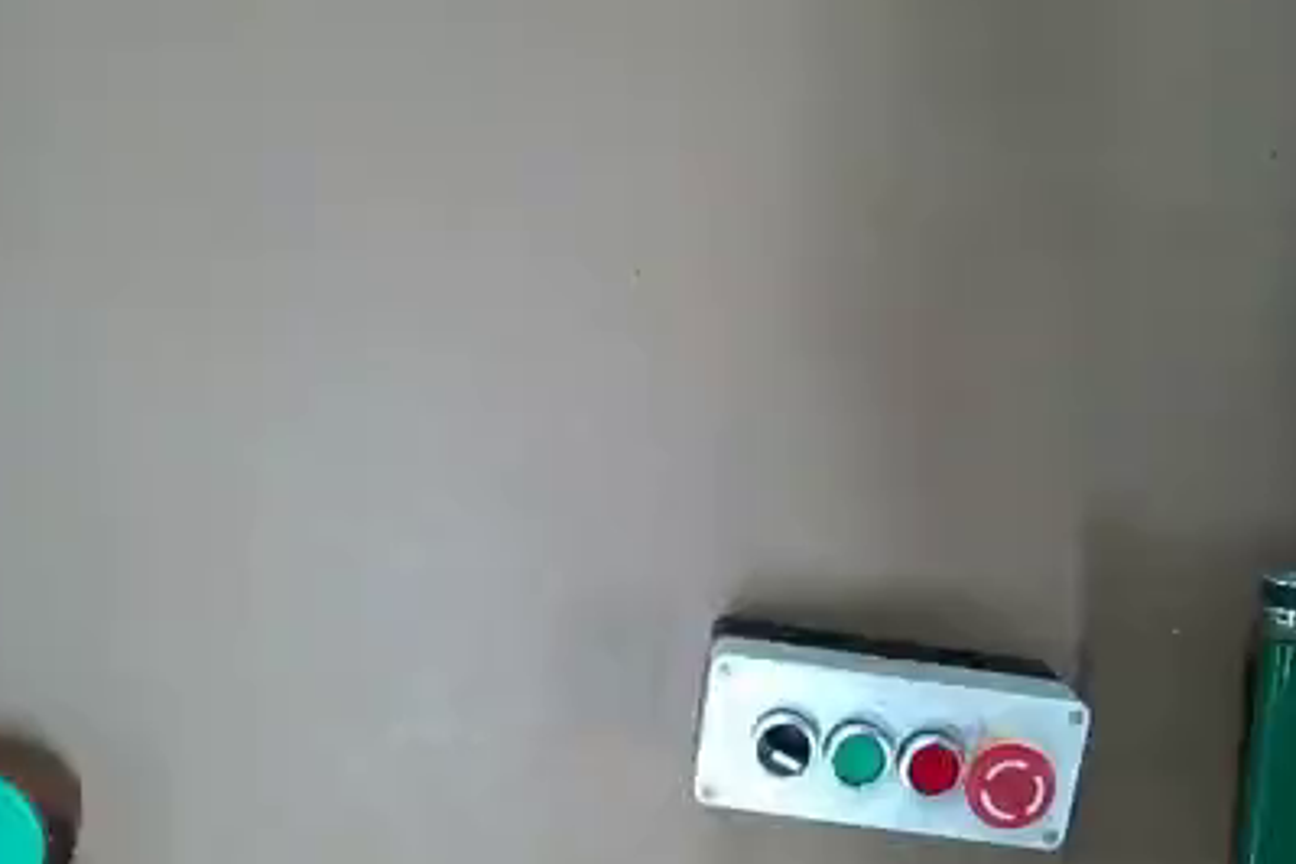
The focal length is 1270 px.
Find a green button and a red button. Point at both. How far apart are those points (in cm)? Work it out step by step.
Green button: at (855, 751), depth ≈ 55.4 cm
Red button: at (1008, 777), depth ≈ 54.8 cm
Difference across the image ≈ 6.7 cm
Depth difference = 55.4 - 54.8 = 0.6 cm
Distance = sqrt(difference across the image^2 + depth difference^2) = sqrt(6.7^2 + 0.6^2) = 6.7 cm
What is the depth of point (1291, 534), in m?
0.613
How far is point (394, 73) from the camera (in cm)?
57.4
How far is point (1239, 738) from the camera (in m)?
0.632
